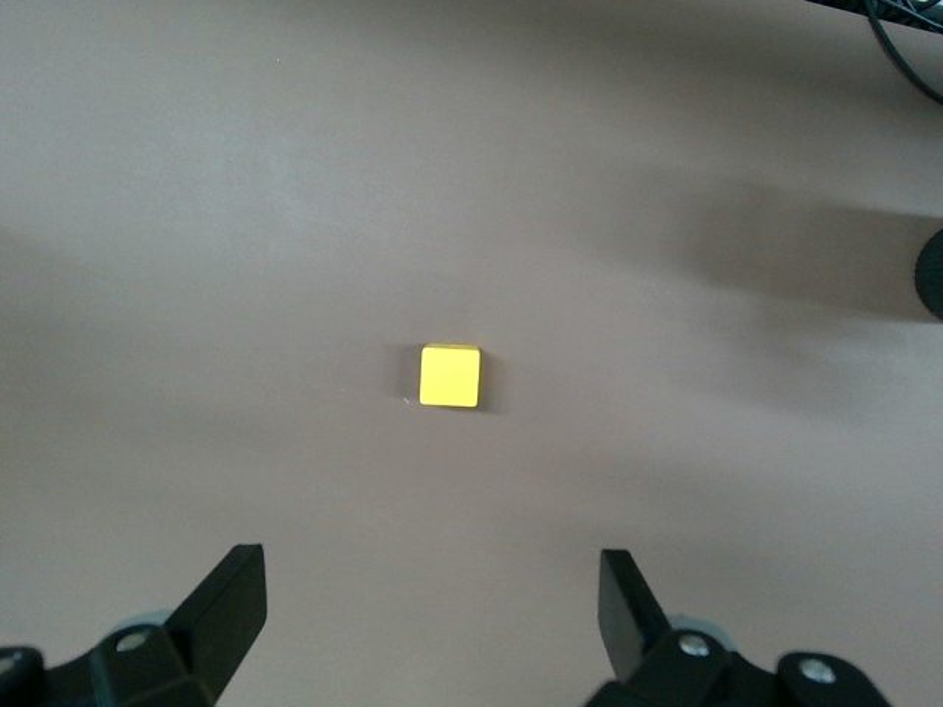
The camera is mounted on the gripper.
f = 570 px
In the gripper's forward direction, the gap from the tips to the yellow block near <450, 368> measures 33.1 cm.
